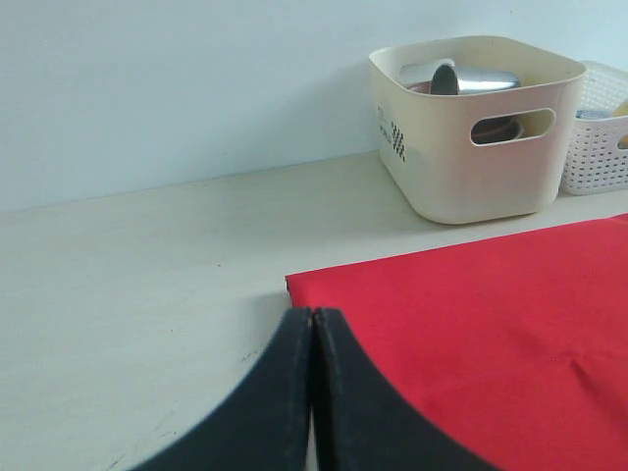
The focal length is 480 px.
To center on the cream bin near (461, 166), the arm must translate right.
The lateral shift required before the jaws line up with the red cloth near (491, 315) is 13.8 centimeters to the right.
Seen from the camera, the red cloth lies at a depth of 37.8 centimeters.
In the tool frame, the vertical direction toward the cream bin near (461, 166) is down.
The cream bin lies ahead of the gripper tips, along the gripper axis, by 35.2 centimeters.
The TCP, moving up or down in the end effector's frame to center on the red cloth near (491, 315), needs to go 13.5 centimeters down.
